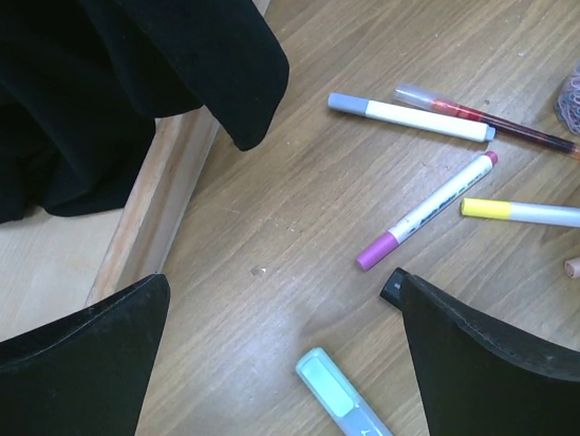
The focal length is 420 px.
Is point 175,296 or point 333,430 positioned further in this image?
point 175,296

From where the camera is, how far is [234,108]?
20.4 centimetres

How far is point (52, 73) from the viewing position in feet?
0.704

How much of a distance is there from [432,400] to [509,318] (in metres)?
0.189

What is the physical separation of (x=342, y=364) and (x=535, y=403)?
0.755 ft

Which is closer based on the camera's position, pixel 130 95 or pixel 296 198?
pixel 130 95

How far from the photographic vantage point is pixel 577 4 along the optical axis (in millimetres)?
309

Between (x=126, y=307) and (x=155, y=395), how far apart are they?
219 millimetres

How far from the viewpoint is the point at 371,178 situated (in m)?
0.307

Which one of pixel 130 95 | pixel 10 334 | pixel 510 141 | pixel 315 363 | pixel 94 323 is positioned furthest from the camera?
pixel 10 334

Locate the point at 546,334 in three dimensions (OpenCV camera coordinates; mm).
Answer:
(169, 77, 262)

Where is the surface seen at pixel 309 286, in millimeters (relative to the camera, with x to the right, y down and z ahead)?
(14, 49, 298)

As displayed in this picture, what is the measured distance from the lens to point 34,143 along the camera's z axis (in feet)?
0.946

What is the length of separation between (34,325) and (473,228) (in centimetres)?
34.0

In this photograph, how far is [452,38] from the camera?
1.054 ft

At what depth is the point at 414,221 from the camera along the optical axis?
0.933 ft

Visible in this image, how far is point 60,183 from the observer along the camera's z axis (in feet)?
1.023
